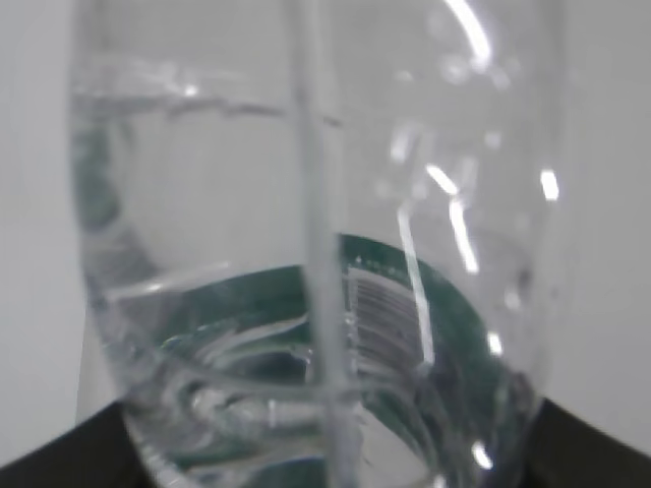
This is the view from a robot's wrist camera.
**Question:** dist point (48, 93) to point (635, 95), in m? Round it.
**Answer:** about 0.46 m

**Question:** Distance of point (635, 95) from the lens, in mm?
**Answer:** about 348 mm

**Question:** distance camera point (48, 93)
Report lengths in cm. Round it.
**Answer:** about 43 cm

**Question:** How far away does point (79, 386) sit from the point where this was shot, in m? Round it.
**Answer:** about 0.43 m

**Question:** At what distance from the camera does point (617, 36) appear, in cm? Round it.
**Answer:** about 35 cm

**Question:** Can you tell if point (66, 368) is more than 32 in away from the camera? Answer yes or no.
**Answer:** no

